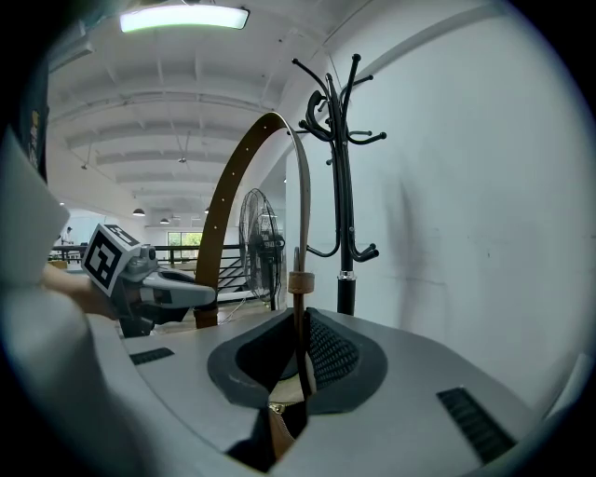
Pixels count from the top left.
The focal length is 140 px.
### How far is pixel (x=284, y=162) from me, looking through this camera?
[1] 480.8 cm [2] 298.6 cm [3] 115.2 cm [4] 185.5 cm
[4] 185.5 cm

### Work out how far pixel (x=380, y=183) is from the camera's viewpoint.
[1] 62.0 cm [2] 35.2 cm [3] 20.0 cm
[1] 62.0 cm

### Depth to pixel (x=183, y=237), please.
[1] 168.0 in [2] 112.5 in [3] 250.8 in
[1] 168.0 in

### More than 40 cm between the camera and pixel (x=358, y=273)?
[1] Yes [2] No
[1] Yes

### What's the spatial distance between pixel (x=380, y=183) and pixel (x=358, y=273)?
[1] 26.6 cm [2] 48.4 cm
[2] 48.4 cm

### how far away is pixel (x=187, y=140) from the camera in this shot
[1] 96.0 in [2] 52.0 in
[1] 96.0 in

